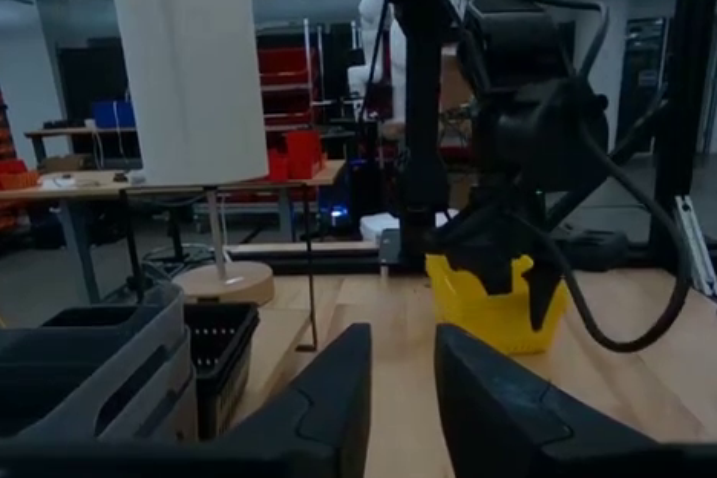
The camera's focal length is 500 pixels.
(1) What's the horizontal offset of the basket at (219, 322) from the tool tip in this view? Use centimetres.
Solution: 12.6 cm to the left
(2) tcp to the basket at (219, 322) along the approach axis, how far
Use centimetres.
Solution: 25.5 cm
